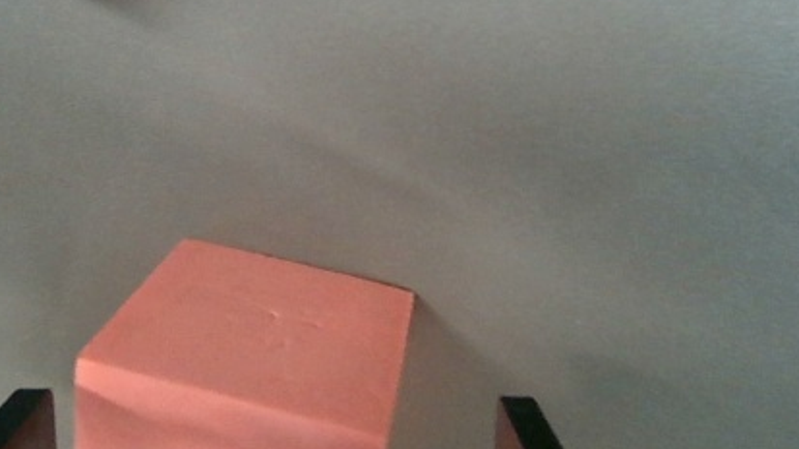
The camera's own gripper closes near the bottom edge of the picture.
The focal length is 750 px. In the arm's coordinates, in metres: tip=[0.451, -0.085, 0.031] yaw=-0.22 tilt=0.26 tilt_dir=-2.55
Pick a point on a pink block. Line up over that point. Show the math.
Pink block: at (236, 391)
Spot straight below the gripper: (276, 433)
Gap right in the image ≈ -0.002 m
Gap up in the image ≈ 0.024 m
Image right, in the arm's axes = (cos(yaw), sin(yaw)) = (cos(-0.22), sin(-0.22)) = (0.976, -0.218)
Image up, in the arm's axes = (-sin(yaw), cos(yaw)) = (0.218, 0.976)
Move = gap right × image right + gap up × image up = -0.002 × (0.976, -0.218) + 0.024 × (0.218, 0.976) = (0.003, 0.024) m
New position = tip + move = (0.451, -0.085) + (0.003, 0.024) = (0.454, -0.061) m
Distance to move = √(0.003² + 0.024²) = 0.024 m
Lined up already (within 0.02 m)? 0.024 ≥ 0.02, so no
